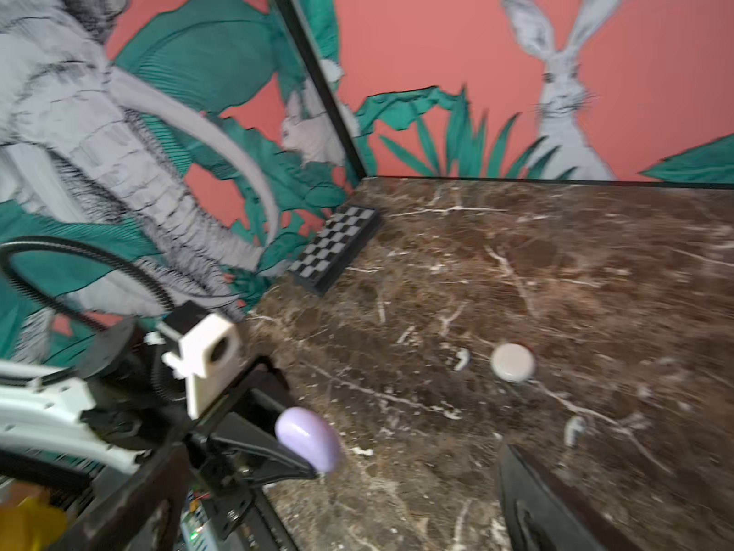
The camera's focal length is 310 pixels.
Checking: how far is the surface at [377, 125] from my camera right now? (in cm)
The camera is 84.3 centimeters from the surface at [377, 125].

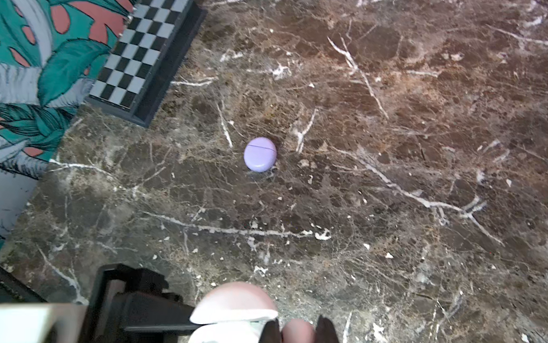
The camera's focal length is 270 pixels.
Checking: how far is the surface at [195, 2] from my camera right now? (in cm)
The camera is 58.0 centimeters from the surface at [195, 2].

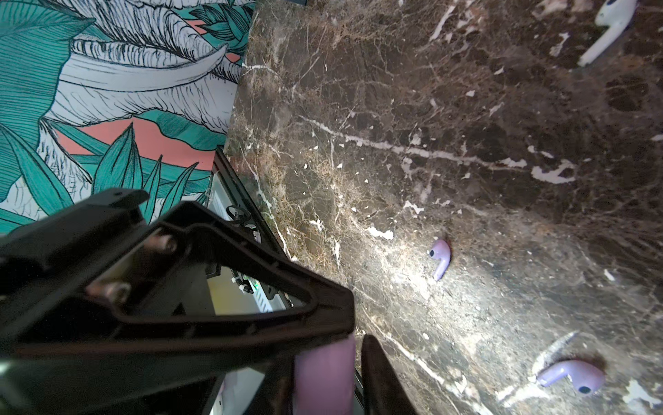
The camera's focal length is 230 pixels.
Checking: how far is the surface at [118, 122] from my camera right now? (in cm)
The camera is 47.8 centimeters from the surface at [118, 122].

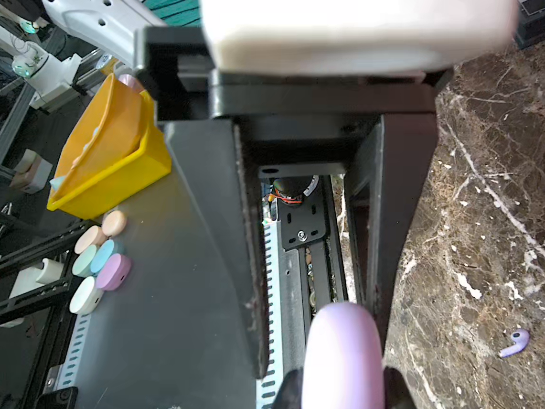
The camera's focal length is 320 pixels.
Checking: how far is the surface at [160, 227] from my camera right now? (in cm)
The camera is 64.5 centimeters from the surface at [160, 227].

